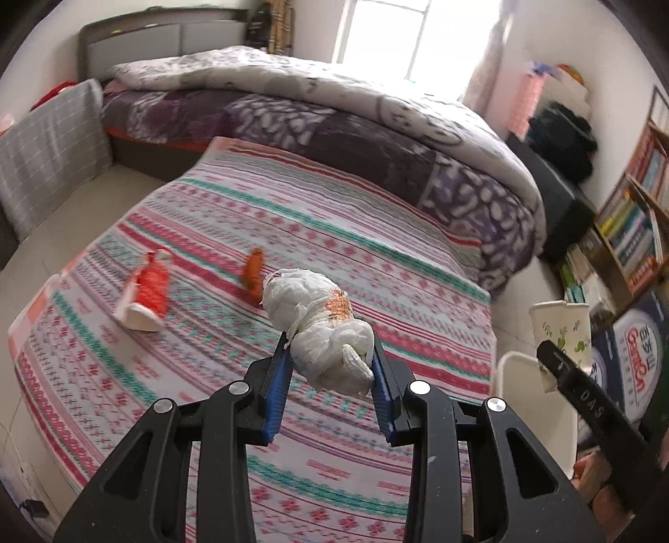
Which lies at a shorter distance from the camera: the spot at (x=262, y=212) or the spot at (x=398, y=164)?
The spot at (x=262, y=212)
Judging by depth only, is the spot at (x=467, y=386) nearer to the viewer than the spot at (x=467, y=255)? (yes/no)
Yes
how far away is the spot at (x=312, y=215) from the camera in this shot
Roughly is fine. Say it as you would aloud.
Thirty-eight centimetres
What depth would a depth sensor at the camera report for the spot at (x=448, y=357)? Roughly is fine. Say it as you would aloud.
Twenty-eight centimetres
